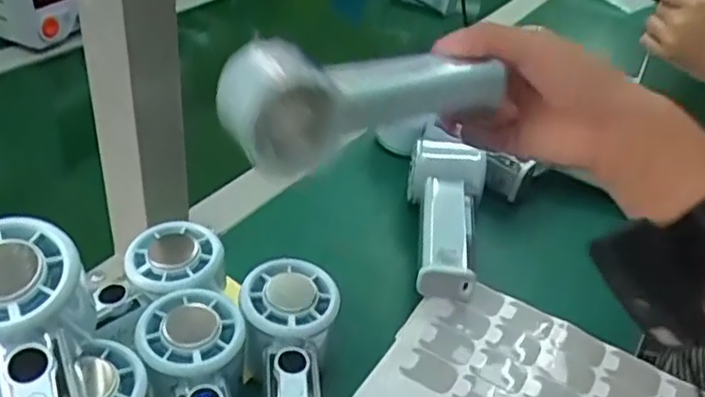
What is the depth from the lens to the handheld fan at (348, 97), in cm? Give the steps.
Opposite edges: (220, 71), (502, 101)
Real span across the line of sight ~ 15.7 cm
Apparent span = sqrt((502 - 220)**2 + (101 - 71)**2) = 284 px
Focal length ~ 660 px
Depth = focal length * real span / apparent span = 660 * 15.7 / 284 = 36.5 cm
